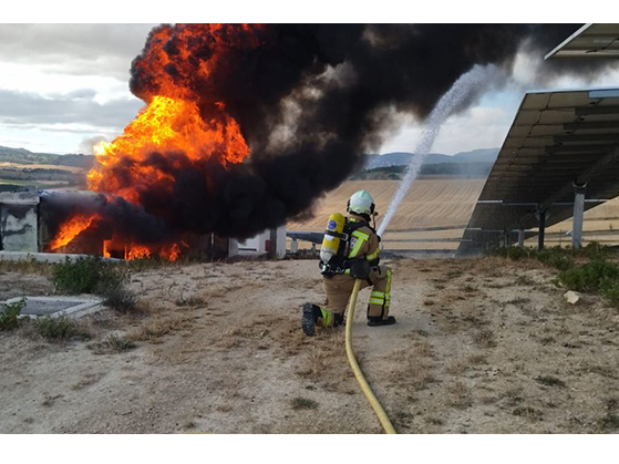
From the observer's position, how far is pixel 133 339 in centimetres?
821

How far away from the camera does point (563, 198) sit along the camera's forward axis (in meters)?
22.5

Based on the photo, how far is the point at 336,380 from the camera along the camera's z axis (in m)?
6.53

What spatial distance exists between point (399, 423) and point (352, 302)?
2844 millimetres

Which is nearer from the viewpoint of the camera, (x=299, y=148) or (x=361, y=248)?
(x=361, y=248)

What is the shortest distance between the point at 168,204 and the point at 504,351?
1498 cm

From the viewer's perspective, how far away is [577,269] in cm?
988

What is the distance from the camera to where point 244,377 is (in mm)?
6745

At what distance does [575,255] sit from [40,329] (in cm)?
1000

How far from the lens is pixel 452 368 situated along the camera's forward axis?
679 cm

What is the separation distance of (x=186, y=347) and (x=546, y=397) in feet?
13.1

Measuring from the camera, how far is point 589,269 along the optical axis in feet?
31.5

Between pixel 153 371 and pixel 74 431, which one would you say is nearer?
pixel 74 431

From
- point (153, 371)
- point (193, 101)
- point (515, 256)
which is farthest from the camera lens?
point (193, 101)

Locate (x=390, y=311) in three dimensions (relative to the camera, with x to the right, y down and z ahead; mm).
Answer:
(1127, 1117, 9552)

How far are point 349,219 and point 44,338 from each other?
4067 millimetres

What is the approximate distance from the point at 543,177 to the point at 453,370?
46.9 feet

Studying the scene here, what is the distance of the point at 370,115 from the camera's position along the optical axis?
22484 millimetres

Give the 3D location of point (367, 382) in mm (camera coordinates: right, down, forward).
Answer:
(539, 1418, 6406)

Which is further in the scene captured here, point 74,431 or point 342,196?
point 342,196

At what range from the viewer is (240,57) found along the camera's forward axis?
2018 cm

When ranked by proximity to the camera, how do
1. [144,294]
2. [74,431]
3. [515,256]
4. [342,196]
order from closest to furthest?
[74,431] < [144,294] < [515,256] < [342,196]

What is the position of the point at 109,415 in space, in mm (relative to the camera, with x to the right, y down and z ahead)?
(-1734, 1592, 5749)
